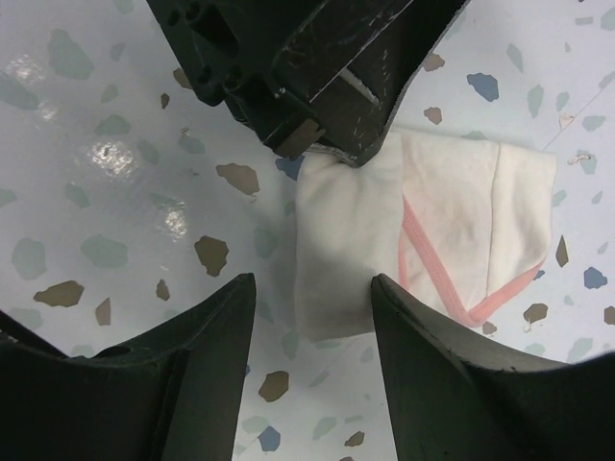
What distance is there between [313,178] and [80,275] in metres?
0.11

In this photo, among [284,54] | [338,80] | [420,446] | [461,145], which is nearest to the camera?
[284,54]

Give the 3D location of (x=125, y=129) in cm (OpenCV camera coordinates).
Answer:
(-8.1, -4.6, 16.0)

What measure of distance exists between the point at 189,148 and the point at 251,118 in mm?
110

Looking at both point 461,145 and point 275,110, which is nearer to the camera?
point 275,110

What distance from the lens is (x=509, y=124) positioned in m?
0.19

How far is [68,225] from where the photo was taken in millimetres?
164

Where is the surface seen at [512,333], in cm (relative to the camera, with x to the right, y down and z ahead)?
(11.6, 5.7, 22.0)

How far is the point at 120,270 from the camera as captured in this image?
0.563 feet

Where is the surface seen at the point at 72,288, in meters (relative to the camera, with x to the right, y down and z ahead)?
(-0.110, 0.024, 0.169)

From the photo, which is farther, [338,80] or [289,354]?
[289,354]

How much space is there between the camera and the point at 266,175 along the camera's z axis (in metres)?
0.17

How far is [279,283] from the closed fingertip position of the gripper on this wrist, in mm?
42

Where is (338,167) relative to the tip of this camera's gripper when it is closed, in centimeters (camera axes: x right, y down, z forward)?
(1.1, -4.7, 0.9)

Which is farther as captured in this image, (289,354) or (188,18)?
(289,354)

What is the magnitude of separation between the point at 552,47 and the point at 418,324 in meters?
0.18

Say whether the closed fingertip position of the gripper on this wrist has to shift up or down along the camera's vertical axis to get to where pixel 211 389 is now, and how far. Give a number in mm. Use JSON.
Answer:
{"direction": "down", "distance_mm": 18}

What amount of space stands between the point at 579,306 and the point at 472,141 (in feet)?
0.42

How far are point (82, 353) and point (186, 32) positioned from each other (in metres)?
0.16

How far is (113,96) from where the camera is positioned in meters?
0.16

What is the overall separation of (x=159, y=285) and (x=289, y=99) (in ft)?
0.47

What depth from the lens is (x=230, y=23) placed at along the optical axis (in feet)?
0.21

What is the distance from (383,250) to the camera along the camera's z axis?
0.16 m

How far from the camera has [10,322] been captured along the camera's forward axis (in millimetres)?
167

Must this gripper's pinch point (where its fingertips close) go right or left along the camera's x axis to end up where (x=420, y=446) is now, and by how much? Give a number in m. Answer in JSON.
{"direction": "right", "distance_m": 0.025}

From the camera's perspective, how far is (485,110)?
0.621ft

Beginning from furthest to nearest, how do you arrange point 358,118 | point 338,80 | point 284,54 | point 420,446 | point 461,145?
point 461,145 > point 358,118 > point 338,80 > point 420,446 > point 284,54
